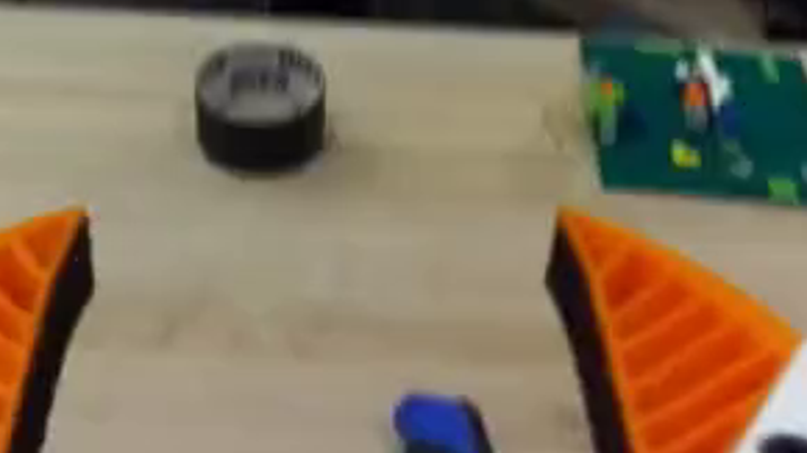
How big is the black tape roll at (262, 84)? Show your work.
Actual span ≈ 7.8 cm
Opposite edges: (196, 108), (324, 108)
Span in the image = 324 − 196 = 128 px
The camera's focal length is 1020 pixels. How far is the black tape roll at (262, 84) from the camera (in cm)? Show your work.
Depth = focal length × actual span / span in the image = 1020 × 7.8 / 128 = 62.2 cm
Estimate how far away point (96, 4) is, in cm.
224.5
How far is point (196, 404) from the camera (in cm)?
52.3
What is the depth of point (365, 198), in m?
0.630
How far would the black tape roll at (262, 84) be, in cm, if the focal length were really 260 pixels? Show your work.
Depth = focal length × actual span / span in the image = 260 × 7.8 / 128 = 15.8 cm
